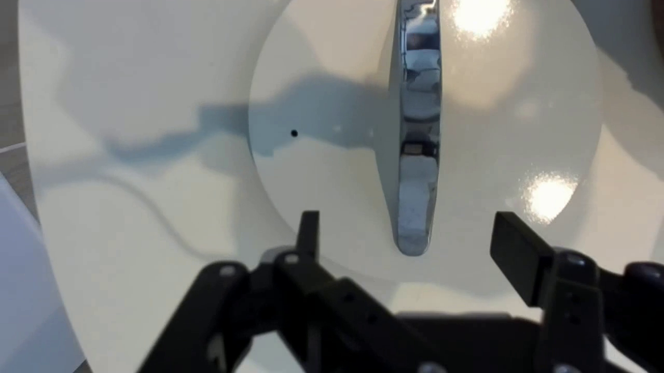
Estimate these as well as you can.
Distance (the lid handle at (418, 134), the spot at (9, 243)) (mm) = 1233
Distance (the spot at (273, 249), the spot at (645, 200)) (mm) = 242
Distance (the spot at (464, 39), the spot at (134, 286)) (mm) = 291
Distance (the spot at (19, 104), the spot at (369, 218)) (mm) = 1207
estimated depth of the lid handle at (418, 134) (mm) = 204
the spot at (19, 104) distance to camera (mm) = 1036
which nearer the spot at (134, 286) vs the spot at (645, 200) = spot at (645, 200)
